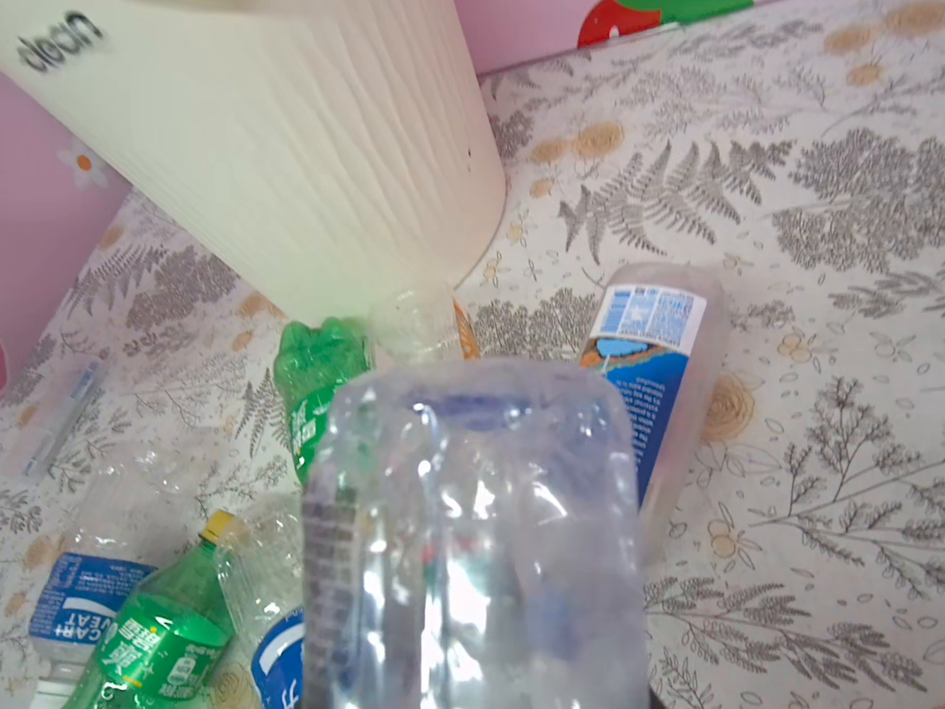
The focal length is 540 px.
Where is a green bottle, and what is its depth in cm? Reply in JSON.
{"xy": [157, 654], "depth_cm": 29.2}
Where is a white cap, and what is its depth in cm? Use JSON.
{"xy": [51, 697], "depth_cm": 31.1}
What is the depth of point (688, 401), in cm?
24.0
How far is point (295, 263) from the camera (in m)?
0.346
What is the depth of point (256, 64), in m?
0.247
